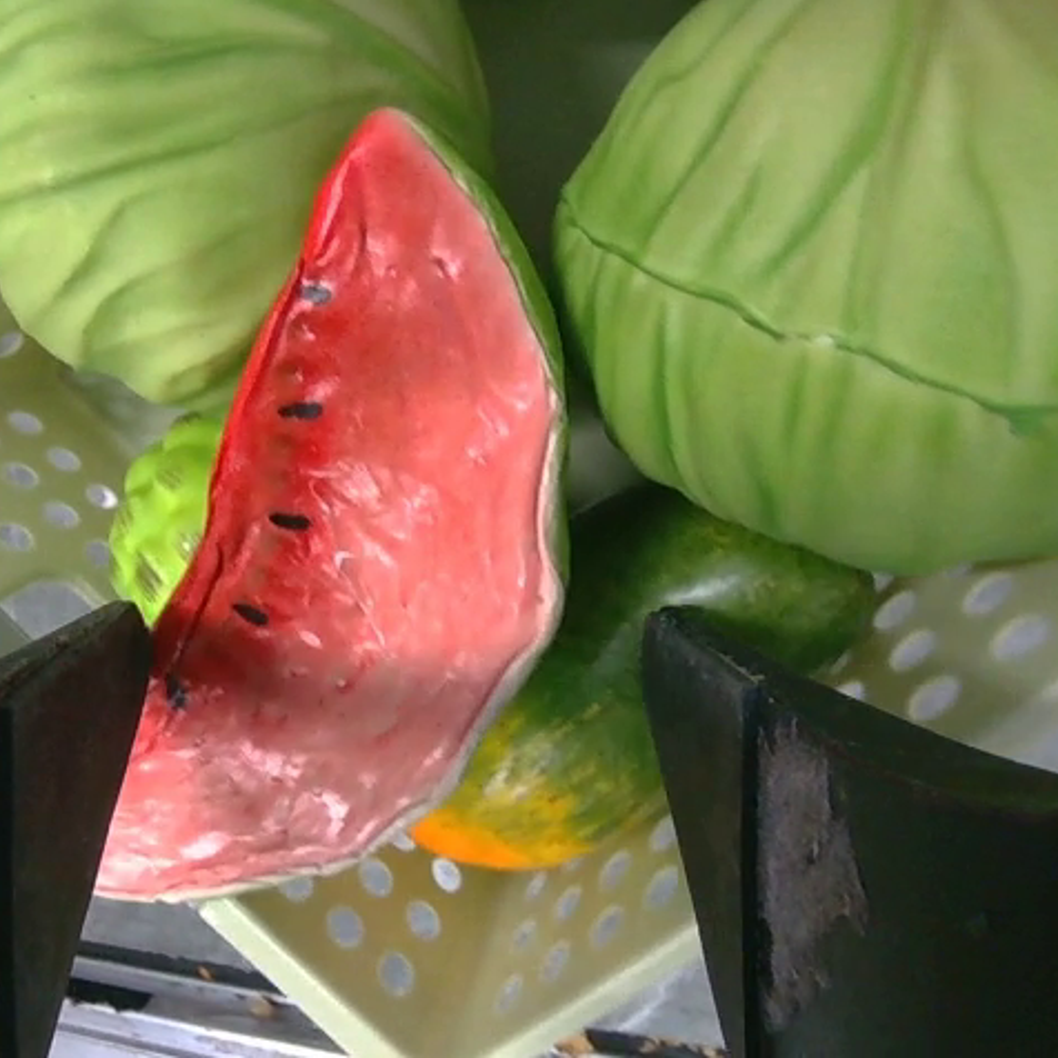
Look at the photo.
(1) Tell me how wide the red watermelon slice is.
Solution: 0.056 metres.
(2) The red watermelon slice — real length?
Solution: 0.115 metres.
